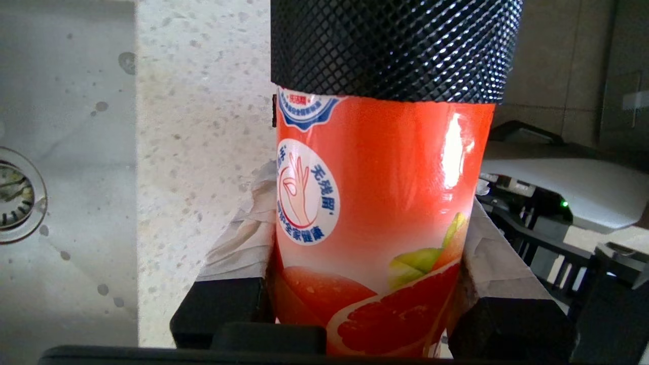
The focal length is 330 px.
In this image, the depth of the spot at (392, 242) is roughly 7.7 centimetres.
Relative to the camera, the spot at (578, 215) sits at a depth of 78.5 centimetres.
Comparing how far the spot at (34, 239) and the spot at (194, 342) are from the camera, the nearer is the spot at (194, 342).
The spot at (595, 216) sits 75.7 centimetres from the camera.
In camera coordinates, the spot at (257, 296) has a depth of 8.1 centimetres.
The spot at (64, 248) has a depth from the camera of 39.3 centimetres.
